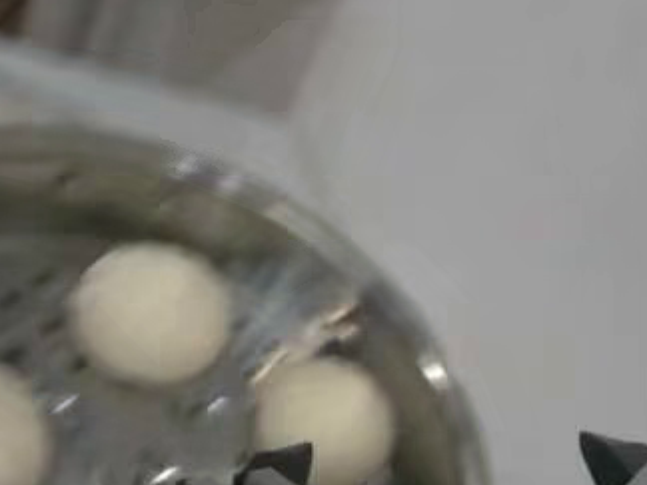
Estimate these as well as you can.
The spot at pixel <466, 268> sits 61.8 centimeters from the camera.
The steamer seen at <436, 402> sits 34.9 centimeters from the camera.
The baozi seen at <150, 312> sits 32.8 centimeters from the camera.
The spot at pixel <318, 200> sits 82.1 centimeters from the camera.
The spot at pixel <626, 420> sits 45.6 centimeters from the camera.
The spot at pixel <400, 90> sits 74.1 centimeters from the camera.
